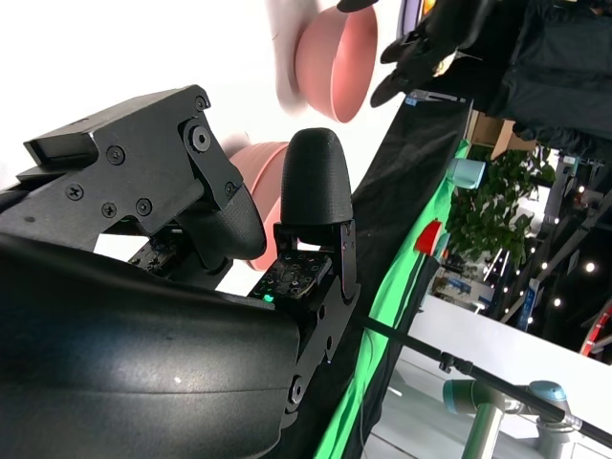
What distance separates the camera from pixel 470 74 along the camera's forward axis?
1111mm

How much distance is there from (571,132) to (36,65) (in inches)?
52.82

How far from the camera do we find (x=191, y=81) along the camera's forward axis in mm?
270

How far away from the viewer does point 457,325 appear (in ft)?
5.75

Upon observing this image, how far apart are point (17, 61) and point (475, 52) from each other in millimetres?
1230

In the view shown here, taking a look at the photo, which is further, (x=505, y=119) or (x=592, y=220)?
(x=592, y=220)

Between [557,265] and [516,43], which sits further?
[557,265]

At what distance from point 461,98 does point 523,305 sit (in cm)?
387.7

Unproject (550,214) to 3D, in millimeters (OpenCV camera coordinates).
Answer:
(2432, -173, 3759)

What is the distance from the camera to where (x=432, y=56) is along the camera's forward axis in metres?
0.31

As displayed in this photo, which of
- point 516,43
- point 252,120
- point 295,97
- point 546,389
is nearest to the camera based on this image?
point 252,120

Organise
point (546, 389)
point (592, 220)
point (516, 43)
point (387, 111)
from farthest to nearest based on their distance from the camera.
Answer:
point (592, 220)
point (546, 389)
point (516, 43)
point (387, 111)

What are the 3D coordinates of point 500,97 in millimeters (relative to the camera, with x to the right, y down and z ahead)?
(569, -399, 1107)

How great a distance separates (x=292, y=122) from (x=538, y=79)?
3.138 ft

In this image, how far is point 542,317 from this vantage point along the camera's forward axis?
4.14 meters

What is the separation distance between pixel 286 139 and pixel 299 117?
35 millimetres

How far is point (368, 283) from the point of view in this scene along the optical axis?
942 mm

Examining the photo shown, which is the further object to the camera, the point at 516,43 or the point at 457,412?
the point at 457,412

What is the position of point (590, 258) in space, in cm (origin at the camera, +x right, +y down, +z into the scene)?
(286.4, 27.3, 378.6)

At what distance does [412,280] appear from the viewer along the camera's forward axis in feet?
3.67

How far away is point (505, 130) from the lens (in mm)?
1594

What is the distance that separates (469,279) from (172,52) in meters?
4.26

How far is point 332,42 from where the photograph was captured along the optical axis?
0.34m
